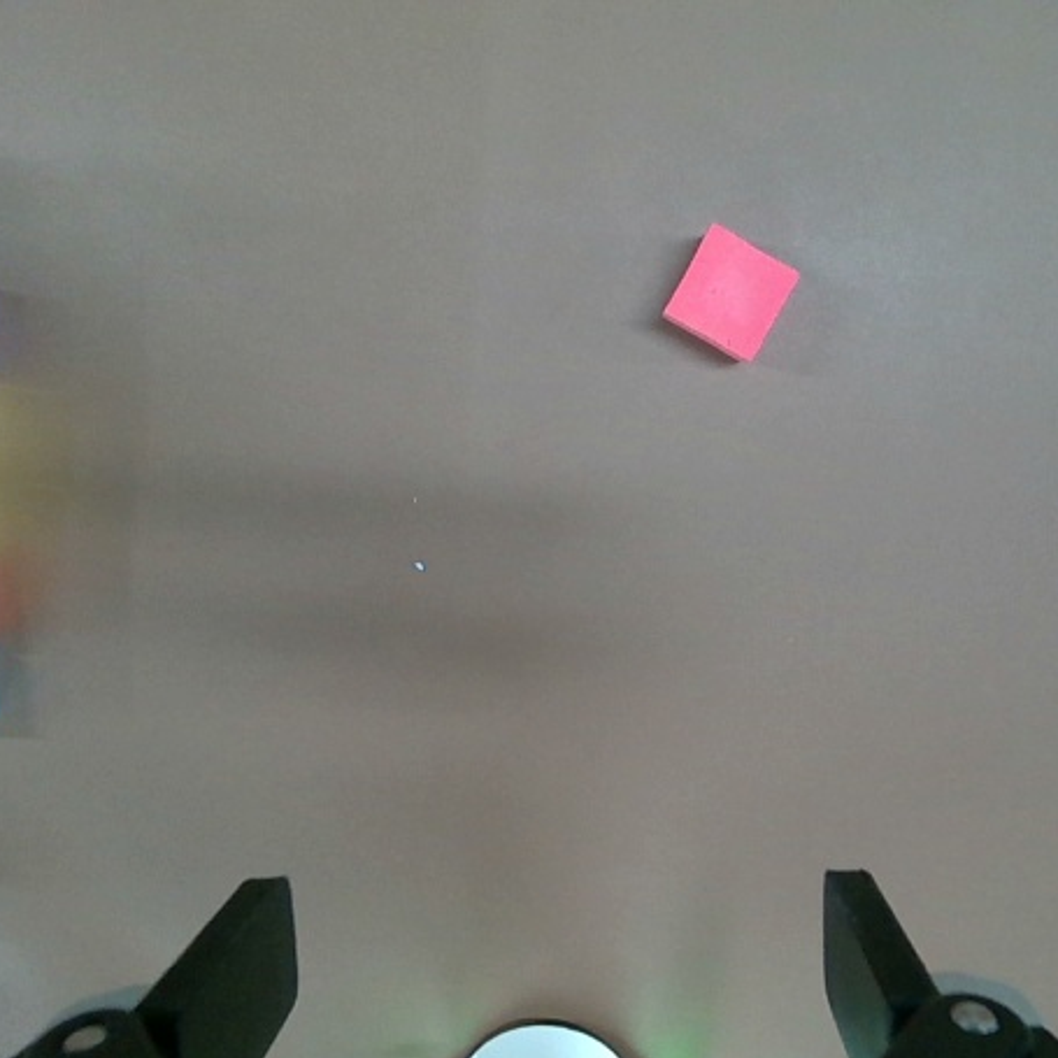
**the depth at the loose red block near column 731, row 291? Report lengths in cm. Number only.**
53.7

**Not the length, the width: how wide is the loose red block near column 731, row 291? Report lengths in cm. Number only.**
6.1

